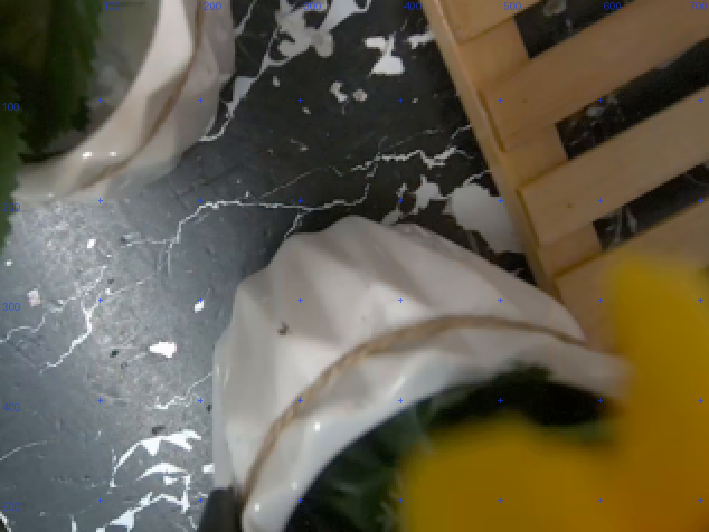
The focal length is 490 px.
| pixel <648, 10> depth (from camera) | 16.0 cm |
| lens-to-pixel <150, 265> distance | 16.5 cm |
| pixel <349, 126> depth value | 16.9 cm |
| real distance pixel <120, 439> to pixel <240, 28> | 14.5 cm |
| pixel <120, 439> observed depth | 17.7 cm |
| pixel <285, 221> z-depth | 17.2 cm |
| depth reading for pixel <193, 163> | 16.1 cm |
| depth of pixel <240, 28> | 15.5 cm |
